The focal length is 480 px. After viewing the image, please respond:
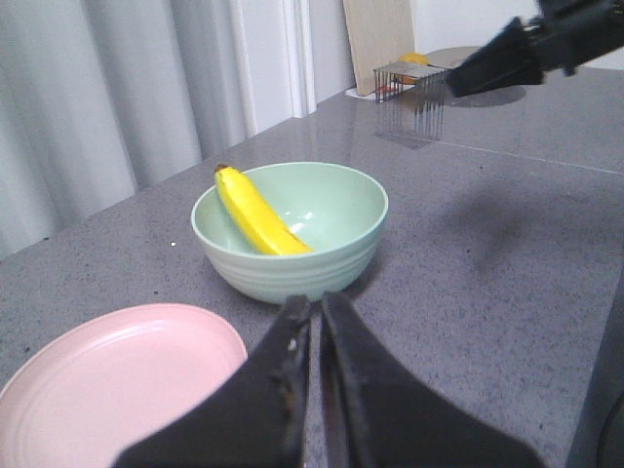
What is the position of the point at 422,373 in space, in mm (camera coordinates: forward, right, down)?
(408, 93, 134)

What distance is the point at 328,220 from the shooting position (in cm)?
56.8

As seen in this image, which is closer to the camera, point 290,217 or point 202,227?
point 202,227

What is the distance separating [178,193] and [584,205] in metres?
0.562

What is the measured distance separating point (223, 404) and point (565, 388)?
1.322 feet

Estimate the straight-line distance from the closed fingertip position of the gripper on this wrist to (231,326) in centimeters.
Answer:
36.8

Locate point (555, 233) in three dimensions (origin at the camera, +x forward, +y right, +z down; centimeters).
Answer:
(57.8, 28.9, 2.3)

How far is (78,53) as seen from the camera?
24.79 inches

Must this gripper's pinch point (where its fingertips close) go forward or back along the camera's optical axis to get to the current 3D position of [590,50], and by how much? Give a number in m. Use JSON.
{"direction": "forward", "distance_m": 0.226}

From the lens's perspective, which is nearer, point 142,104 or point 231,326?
point 231,326

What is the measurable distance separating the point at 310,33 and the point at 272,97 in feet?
0.485

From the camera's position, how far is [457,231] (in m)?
0.595

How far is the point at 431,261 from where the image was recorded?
0.545 metres

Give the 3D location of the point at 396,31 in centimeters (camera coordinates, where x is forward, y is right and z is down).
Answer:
(113.3, 19.6, -42.9)

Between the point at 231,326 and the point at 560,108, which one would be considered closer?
the point at 231,326

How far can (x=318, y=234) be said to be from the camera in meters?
0.565

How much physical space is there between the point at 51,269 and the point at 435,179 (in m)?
0.525

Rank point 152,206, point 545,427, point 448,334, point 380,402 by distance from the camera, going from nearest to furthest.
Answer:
point 380,402, point 545,427, point 448,334, point 152,206

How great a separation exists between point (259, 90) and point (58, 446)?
0.668 m

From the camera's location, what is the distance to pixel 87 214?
70.3cm

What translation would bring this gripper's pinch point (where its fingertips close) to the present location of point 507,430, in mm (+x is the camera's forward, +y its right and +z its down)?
(243, 144, 127)

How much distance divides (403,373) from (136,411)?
36.7cm

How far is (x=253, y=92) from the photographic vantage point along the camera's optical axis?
87.4 centimetres

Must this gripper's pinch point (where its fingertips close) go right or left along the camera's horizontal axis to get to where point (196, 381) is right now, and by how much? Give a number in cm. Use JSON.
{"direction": "left", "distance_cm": 9.7}

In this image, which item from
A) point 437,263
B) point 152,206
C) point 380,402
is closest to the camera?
point 380,402

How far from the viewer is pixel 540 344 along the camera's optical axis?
43.0 cm

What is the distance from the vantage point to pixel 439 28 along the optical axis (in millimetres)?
1224
